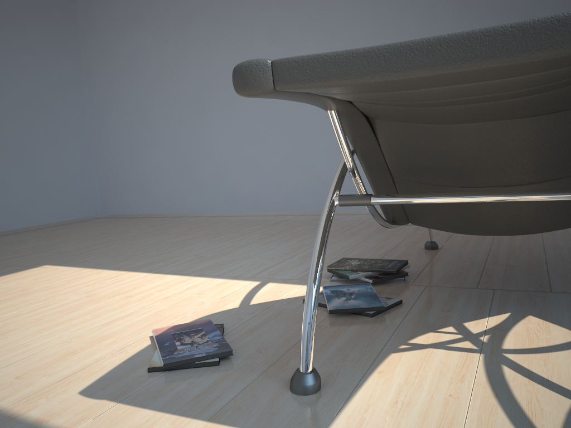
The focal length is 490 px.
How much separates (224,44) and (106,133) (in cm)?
183

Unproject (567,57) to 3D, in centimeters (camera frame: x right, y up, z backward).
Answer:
(33, 18, -58)

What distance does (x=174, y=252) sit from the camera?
3146 millimetres

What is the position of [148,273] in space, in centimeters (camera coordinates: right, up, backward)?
(-71, -31, -257)

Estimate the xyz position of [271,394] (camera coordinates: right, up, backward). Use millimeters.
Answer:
(-33, -420, -1147)

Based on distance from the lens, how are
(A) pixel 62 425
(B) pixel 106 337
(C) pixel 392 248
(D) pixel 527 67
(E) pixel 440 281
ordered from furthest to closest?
(C) pixel 392 248 > (E) pixel 440 281 > (B) pixel 106 337 > (A) pixel 62 425 > (D) pixel 527 67

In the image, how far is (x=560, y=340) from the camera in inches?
52.9

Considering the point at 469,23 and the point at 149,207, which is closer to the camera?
the point at 469,23

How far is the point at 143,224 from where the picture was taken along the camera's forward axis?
490 cm

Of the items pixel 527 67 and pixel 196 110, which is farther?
pixel 196 110

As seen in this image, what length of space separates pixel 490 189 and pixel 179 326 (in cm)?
103

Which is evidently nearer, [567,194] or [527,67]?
[527,67]

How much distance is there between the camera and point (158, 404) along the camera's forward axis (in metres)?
1.14

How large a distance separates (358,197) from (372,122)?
20cm

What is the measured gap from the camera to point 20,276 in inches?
107

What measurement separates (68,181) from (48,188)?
0.89ft

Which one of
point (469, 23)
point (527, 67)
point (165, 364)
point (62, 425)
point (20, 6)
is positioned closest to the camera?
point (527, 67)

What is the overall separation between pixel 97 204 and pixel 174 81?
1.79 m

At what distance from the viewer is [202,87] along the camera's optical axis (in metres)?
5.02

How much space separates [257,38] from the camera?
15.4ft

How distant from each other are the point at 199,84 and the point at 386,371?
4.31 meters

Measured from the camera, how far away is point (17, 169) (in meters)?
4.92

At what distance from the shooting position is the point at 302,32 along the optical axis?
448 cm
